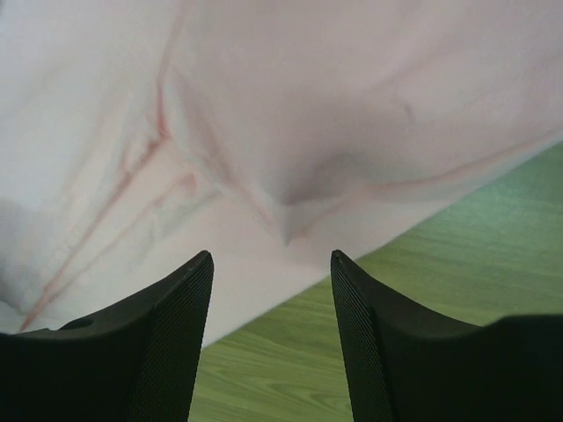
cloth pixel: column 352, row 88
